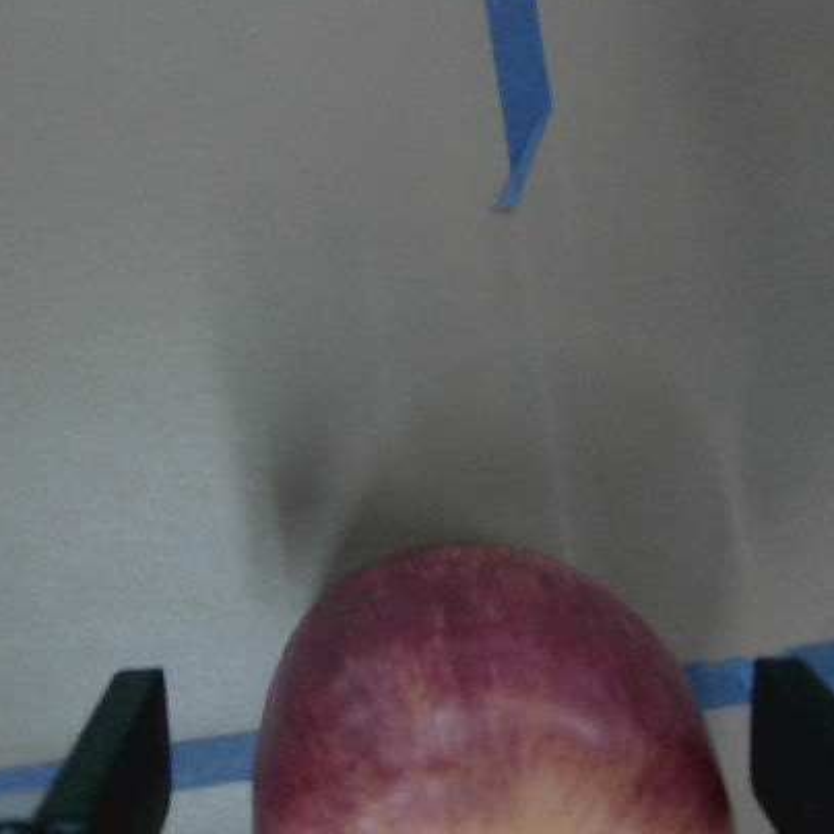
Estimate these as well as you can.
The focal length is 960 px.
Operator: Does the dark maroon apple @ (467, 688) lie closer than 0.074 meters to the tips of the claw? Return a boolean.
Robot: true
